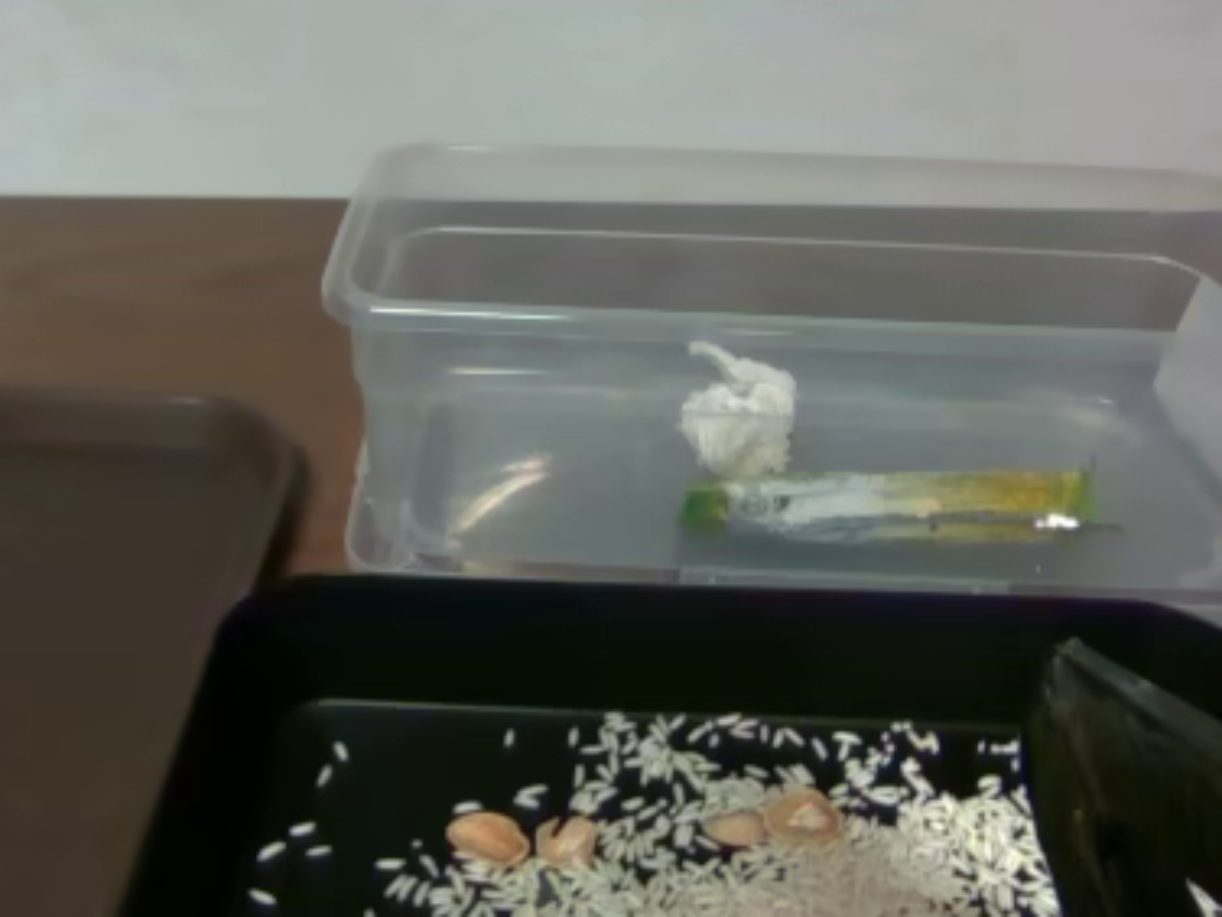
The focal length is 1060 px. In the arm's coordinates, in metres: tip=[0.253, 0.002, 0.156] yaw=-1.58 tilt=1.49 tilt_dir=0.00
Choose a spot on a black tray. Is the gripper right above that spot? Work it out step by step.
Black tray: pixel (388, 664)
Where the gripper would land: below the picture
Offset right in the picture ~ -0.034 m
Offset up in the picture ~ 0.151 m
Picture right, in the arm's axes = (cos(yaw), sin(yaw)) = (cos(-1.58), sin(-1.58)) = (-0.009, -1.000)
Picture up, in the arm's axes = (-sin(yaw), cos(yaw)) = (1.000, -0.009)
Move = offset right * picture right + offset up * picture up = -0.034 * (-0.009, -1.000) + 0.151 * (1.000, -0.009) = (0.151, 0.033) m
Goal = tip + move = (0.253, 0.002) + (0.151, 0.033) = (0.404, 0.035) m
Distance to move = sqrt(0.151**2 + 0.033**2) = 0.155 m
Lined up (within 0.02 m)? 0.155 >= 0.02, so no
